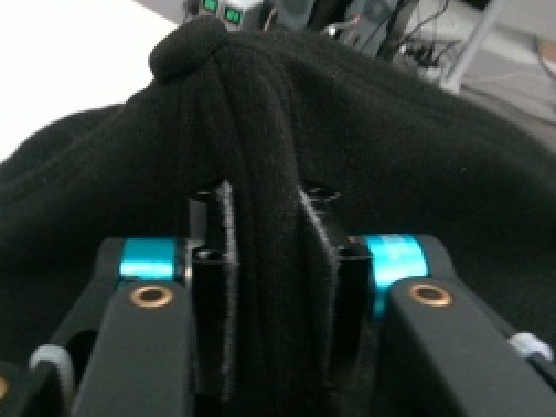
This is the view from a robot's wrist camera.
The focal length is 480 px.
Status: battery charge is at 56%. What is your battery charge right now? It's at 56%.
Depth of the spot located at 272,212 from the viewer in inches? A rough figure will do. 4 inches
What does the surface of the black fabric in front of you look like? It looks soft and slightly fuzzy, like fleece or felt, with folds in it.
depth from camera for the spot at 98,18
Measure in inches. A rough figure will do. 13 inches
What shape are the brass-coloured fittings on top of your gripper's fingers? They are round rings with a hole in the middle.
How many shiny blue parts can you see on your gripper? There are two shiny blue parts, one on each side.
